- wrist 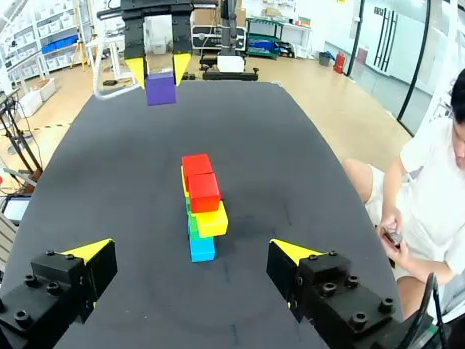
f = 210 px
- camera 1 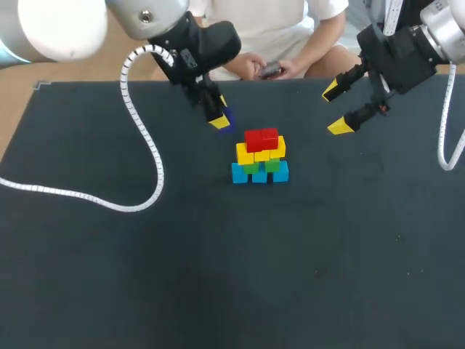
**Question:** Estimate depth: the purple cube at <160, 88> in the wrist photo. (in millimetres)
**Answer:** about 200mm

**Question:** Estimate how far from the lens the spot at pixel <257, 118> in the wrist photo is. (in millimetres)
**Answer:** about 539mm

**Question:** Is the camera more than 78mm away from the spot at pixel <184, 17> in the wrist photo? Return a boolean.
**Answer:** true

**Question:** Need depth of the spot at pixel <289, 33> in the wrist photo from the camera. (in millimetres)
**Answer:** about 3681mm

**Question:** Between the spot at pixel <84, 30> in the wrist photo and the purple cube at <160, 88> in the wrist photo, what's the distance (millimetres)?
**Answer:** about 4391mm

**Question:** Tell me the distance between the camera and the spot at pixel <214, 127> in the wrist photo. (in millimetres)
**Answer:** about 492mm

